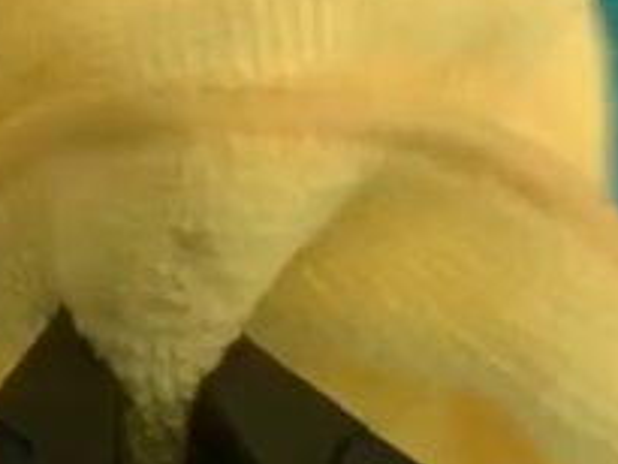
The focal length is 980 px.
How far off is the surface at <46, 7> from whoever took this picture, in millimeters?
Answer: About 86 mm
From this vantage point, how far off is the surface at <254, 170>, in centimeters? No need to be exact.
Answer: About 9 cm
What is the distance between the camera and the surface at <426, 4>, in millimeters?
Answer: About 94 mm
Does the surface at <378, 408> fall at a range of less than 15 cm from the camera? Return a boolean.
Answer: True
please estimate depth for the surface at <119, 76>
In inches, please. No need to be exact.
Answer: About 3 in
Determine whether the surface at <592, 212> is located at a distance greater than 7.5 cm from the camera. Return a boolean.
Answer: True
